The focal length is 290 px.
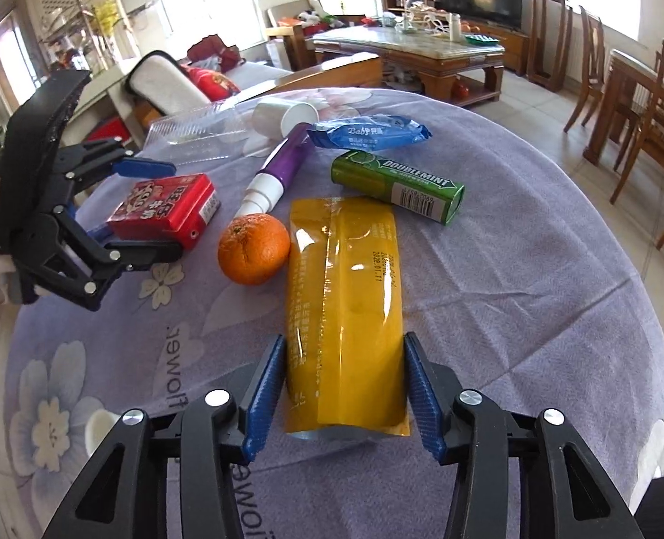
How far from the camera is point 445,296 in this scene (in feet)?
0.432

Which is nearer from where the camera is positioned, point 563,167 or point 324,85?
point 324,85

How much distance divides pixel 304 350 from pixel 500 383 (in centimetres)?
8.3

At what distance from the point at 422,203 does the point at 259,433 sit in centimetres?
13.4

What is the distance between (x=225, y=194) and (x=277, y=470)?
190 millimetres

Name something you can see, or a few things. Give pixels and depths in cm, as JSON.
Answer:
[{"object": "orange", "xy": [254, 249], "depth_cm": 13.3}, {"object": "blue wrapper", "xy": [370, 133], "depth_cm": 18.0}, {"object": "green gum box", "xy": [398, 185], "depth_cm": 15.6}, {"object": "white paper cup", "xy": [285, 116], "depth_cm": 20.7}, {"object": "purple spray bottle", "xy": [282, 168], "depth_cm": 18.8}, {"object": "yellow pouch", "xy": [346, 306], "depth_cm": 11.2}]

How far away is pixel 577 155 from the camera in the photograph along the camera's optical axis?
4.064 feet

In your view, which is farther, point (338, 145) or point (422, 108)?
point (422, 108)

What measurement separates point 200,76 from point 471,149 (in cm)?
115.3

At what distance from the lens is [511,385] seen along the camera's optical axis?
0.100 meters

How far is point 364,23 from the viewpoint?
199.0cm

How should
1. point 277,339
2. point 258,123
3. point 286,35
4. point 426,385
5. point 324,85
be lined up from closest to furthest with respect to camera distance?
1. point 426,385
2. point 277,339
3. point 258,123
4. point 324,85
5. point 286,35

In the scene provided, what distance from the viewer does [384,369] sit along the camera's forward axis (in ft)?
0.325

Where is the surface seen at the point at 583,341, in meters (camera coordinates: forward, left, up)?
(0.099, -0.121, -0.034)

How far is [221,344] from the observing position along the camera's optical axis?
0.456ft

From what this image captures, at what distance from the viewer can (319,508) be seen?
0.284 ft

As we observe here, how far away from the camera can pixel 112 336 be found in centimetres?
15.4

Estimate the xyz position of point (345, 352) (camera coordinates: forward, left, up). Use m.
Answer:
(0.100, -0.005, -0.029)
